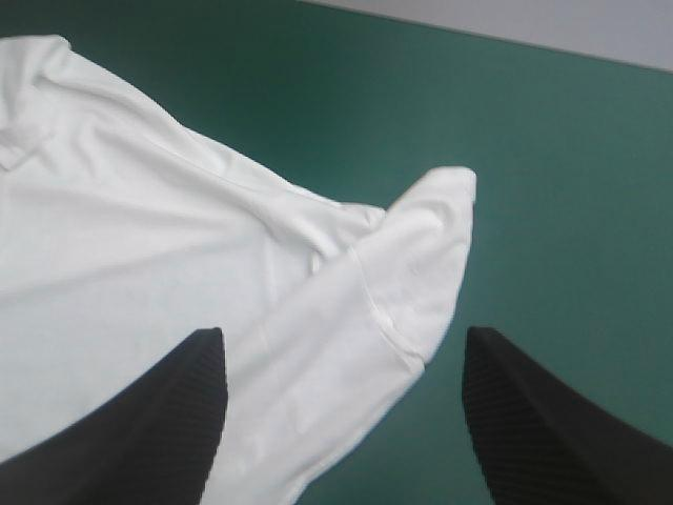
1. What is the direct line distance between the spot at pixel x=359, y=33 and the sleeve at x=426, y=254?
~11.8in
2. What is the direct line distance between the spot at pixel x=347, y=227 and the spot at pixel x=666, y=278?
~11.0in
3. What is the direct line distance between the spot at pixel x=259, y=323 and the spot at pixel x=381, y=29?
~15.0in
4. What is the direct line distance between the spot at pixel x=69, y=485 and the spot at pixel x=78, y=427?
~0.7in
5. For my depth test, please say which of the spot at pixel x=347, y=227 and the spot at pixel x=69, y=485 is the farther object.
The spot at pixel x=347, y=227 is the more distant one.
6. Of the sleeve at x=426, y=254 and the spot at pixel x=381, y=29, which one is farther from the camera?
The spot at pixel x=381, y=29, it's more distant.
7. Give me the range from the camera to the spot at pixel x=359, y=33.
Looks like 24.3in.
